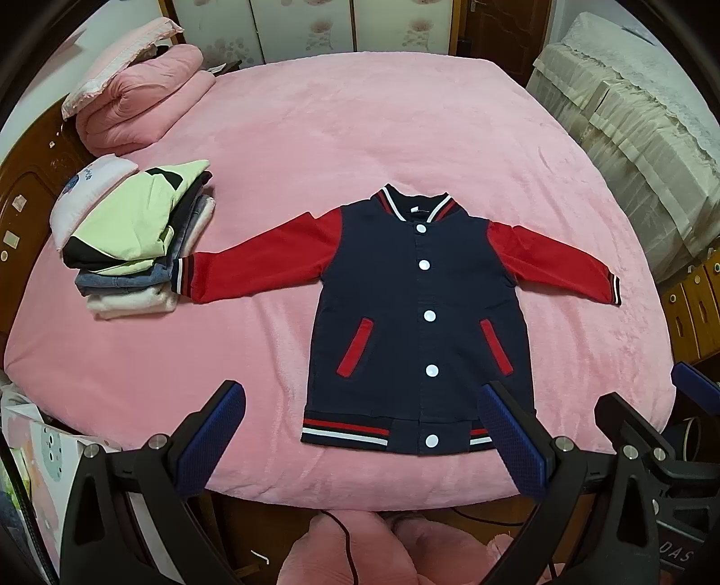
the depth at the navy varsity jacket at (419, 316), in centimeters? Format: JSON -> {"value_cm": 37.2}
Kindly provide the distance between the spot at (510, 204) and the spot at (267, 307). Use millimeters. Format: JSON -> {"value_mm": 476}
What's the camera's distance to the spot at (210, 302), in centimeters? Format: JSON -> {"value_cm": 40.9}
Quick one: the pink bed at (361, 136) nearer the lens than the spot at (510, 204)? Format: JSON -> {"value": false}
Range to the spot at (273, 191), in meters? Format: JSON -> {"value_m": 0.503}
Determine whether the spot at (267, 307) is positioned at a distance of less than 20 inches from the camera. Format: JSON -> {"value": true}
